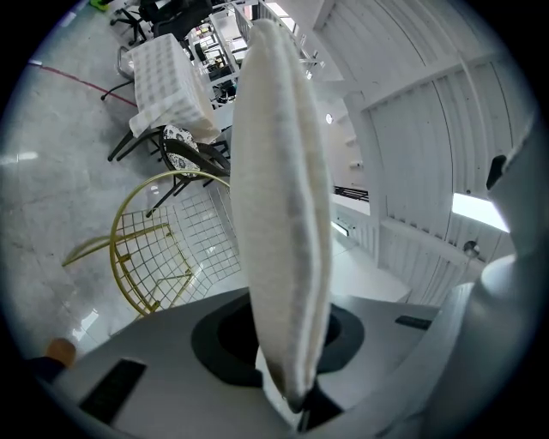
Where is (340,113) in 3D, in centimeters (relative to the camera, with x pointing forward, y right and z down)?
(484.4, 319.8, -510.8)

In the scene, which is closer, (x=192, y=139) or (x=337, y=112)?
(x=192, y=139)

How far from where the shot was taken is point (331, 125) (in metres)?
5.256

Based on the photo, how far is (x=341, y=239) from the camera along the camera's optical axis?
363.3 cm

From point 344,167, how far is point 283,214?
748.6cm

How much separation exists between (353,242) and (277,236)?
4012 millimetres

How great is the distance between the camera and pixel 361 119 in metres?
1.450

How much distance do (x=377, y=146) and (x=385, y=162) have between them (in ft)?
0.940

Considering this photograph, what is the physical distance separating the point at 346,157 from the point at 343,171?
0.770 m

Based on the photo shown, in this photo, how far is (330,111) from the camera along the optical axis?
4.942 metres

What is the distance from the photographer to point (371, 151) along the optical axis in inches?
63.27

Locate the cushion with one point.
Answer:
(283, 223)

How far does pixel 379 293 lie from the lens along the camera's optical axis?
1.829 meters

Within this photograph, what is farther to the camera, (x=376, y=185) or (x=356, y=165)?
(x=356, y=165)

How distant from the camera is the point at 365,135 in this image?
1.533m

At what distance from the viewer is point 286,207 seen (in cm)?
5.7

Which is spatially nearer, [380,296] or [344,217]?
[380,296]

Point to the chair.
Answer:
(162, 239)

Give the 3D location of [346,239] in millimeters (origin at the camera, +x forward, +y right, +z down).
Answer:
(3541, 2144, 621)
